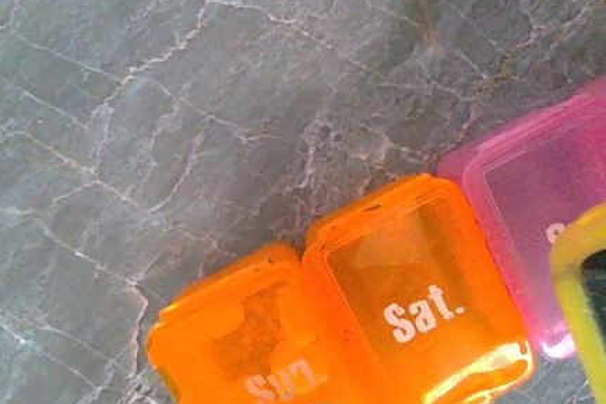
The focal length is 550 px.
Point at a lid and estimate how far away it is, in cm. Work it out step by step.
Pixel: (401, 264)
Edge pixels: (335, 342), (496, 269)
Size in pixels = √((496 - 335)² + (342 - 269)²) = 177 px
Physical size ≈ 2.9 cm
Depth = focal length · physical size / size in pixels = 550 · 2.9 / 177 = 9.0 cm
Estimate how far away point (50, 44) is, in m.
0.10
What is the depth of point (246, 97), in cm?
10.6
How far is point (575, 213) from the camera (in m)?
0.09
